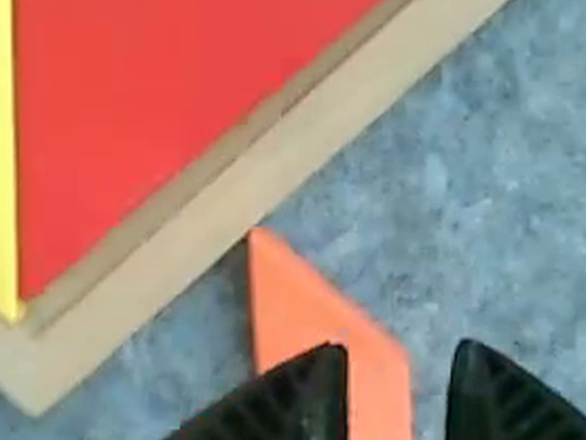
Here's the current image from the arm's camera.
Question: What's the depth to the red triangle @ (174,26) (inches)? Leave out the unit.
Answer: 6

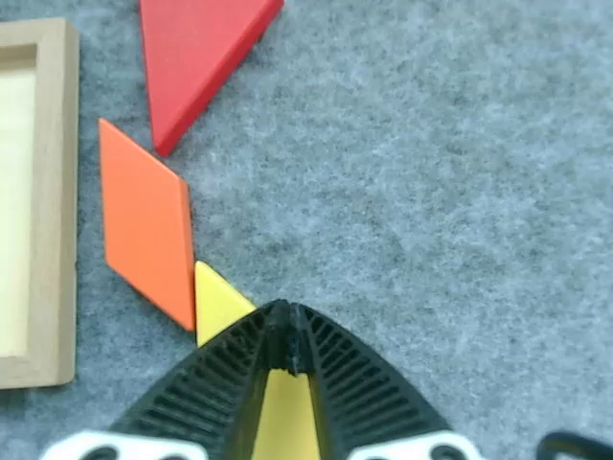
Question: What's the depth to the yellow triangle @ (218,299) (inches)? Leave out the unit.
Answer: 5

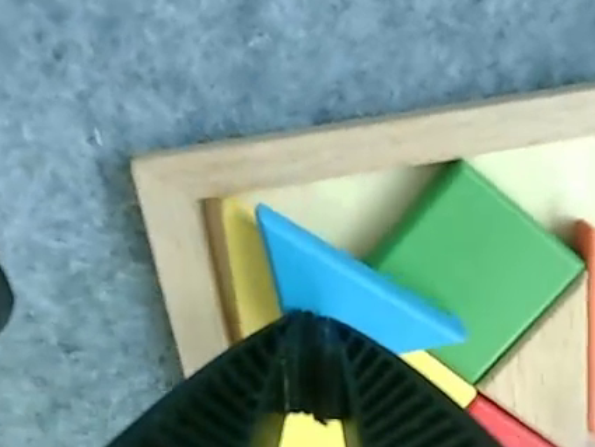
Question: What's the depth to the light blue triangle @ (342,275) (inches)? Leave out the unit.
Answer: 5

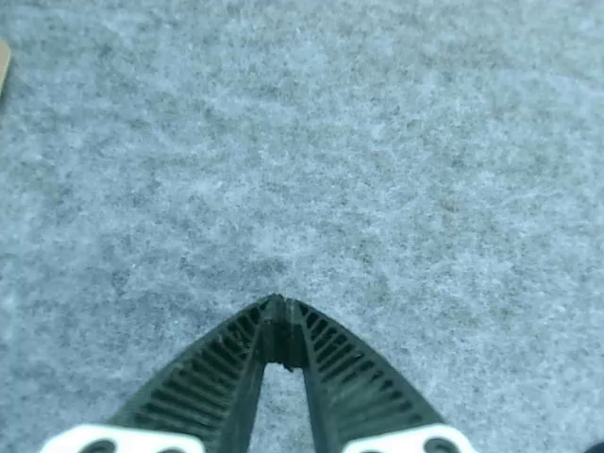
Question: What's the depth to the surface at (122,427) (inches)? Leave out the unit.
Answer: 3

